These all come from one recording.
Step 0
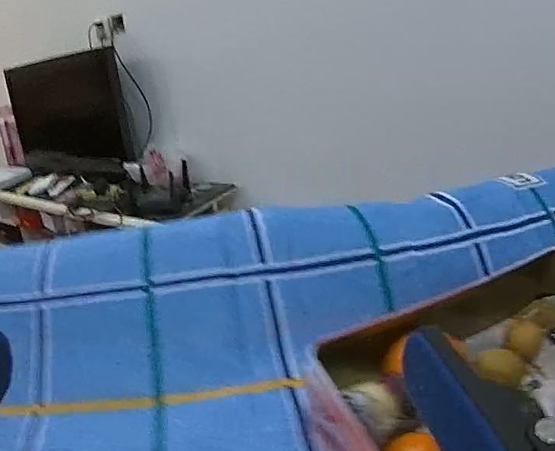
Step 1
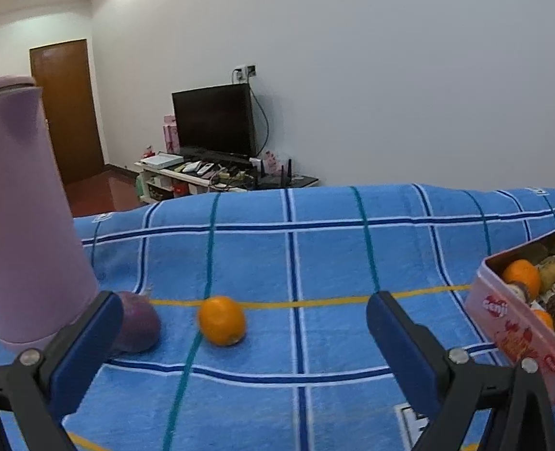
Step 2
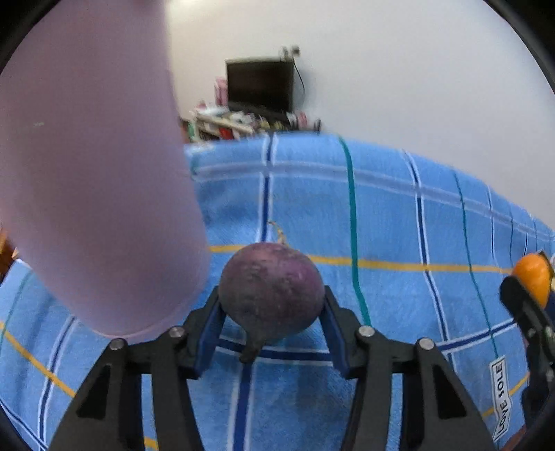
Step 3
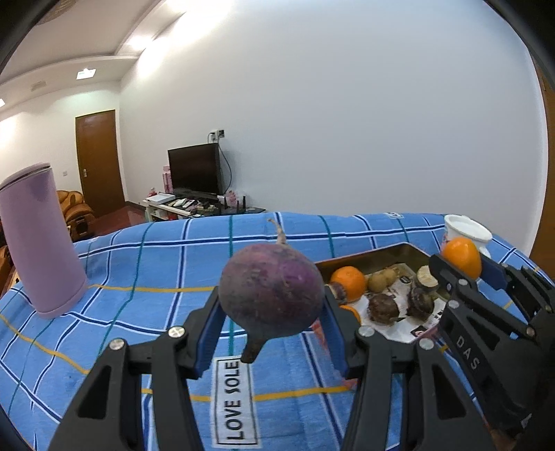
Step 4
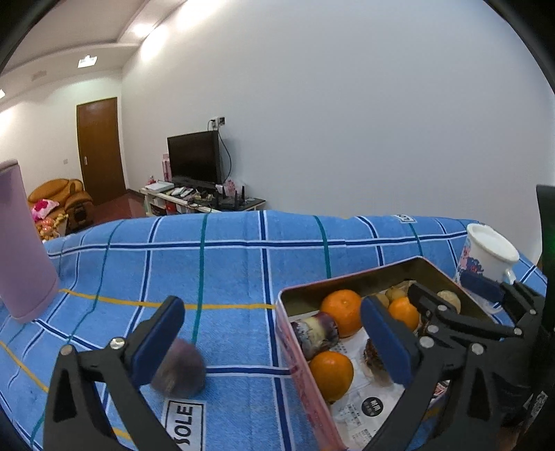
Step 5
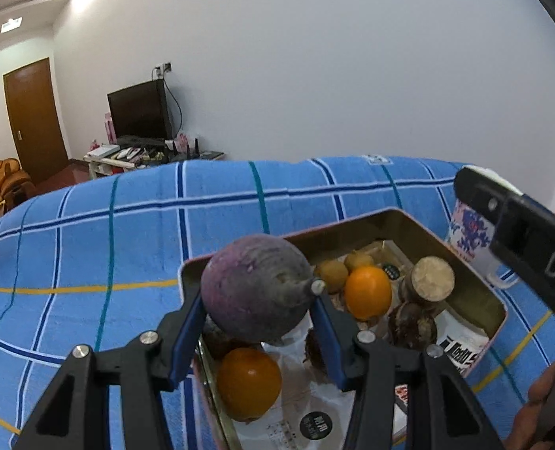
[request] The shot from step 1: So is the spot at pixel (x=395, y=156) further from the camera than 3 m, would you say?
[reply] no
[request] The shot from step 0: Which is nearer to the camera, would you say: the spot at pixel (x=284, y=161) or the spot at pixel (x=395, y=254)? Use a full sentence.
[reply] Depth-wise, of the spot at pixel (x=284, y=161) and the spot at pixel (x=395, y=254), the nearer is the spot at pixel (x=395, y=254).
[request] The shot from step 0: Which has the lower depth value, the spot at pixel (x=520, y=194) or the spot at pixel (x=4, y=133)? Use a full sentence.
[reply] Of the spot at pixel (x=4, y=133) and the spot at pixel (x=520, y=194), the one nearer the lens is the spot at pixel (x=520, y=194).
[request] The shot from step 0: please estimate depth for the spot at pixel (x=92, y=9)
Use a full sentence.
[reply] The camera is separated from the spot at pixel (x=92, y=9) by 1.7 m.
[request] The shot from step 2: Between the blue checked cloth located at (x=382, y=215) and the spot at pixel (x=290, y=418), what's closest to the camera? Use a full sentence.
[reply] From the camera's viewpoint, the closer of the blue checked cloth located at (x=382, y=215) and the spot at pixel (x=290, y=418) is the spot at pixel (x=290, y=418).
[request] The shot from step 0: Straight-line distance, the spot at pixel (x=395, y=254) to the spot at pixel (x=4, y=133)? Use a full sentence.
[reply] The 3D distance between the spot at pixel (x=395, y=254) and the spot at pixel (x=4, y=133) comes to 2.4 m.
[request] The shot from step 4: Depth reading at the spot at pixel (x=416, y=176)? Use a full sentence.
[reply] In camera coordinates, the spot at pixel (x=416, y=176) has a depth of 0.9 m.
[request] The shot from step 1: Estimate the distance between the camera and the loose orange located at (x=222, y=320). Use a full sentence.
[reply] The depth of the loose orange located at (x=222, y=320) is 0.2 m.
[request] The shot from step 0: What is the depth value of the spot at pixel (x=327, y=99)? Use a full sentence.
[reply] The estimated depth of the spot at pixel (x=327, y=99) from the camera is 1.4 m.
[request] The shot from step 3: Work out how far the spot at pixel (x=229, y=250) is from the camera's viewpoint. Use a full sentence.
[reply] Along the camera's viewing axis, the spot at pixel (x=229, y=250) is 0.3 m out.
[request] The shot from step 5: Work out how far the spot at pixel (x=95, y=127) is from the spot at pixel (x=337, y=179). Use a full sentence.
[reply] The straight-line distance between the spot at pixel (x=95, y=127) and the spot at pixel (x=337, y=179) is 3.1 m.
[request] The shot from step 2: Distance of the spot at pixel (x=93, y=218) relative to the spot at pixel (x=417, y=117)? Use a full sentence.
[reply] The spot at pixel (x=93, y=218) lies at a distance from the spot at pixel (x=417, y=117) of about 1.4 m.
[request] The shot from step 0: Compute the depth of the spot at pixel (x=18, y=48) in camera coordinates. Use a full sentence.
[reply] Looking through the camera, the spot at pixel (x=18, y=48) is about 2.0 m away.
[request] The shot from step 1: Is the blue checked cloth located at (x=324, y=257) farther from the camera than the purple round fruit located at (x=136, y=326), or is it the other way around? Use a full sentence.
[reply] Between the blue checked cloth located at (x=324, y=257) and the purple round fruit located at (x=136, y=326), the one lying at greater depth is the blue checked cloth.
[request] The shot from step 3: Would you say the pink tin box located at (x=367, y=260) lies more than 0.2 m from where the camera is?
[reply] yes
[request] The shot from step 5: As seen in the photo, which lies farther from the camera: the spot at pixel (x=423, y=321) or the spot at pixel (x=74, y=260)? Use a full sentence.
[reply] Out of the spot at pixel (x=423, y=321) and the spot at pixel (x=74, y=260), the one further from the camera is the spot at pixel (x=74, y=260).
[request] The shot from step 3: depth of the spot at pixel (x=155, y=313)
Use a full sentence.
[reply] The spot at pixel (x=155, y=313) has a depth from the camera of 0.2 m.
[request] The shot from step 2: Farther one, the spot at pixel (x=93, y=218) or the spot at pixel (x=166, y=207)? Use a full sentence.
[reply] Seen from the camera, of the spot at pixel (x=93, y=218) and the spot at pixel (x=166, y=207) the further one is the spot at pixel (x=166, y=207).
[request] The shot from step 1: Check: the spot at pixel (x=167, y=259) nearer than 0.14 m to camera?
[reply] no
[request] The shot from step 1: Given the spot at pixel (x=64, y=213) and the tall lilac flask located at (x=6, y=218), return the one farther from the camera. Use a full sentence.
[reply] Of the pair the spot at pixel (x=64, y=213) and the tall lilac flask located at (x=6, y=218), the one farther out is the spot at pixel (x=64, y=213).
